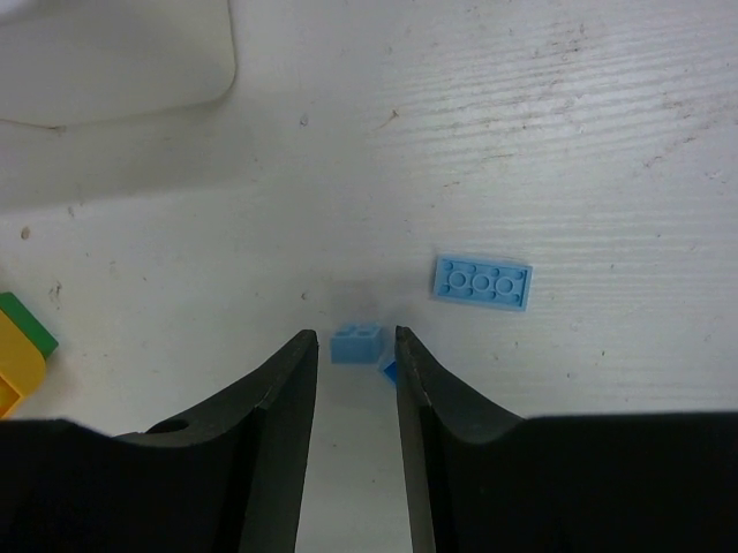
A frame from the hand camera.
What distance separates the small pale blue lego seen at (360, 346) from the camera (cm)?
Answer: 16.3 cm
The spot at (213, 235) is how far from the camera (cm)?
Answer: 17.4 cm
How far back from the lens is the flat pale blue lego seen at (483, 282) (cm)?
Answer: 15.7 cm
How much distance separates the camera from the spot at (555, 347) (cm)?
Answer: 15.9 cm
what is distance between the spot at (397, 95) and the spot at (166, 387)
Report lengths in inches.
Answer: 5.8 in
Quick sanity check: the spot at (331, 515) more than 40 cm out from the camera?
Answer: no
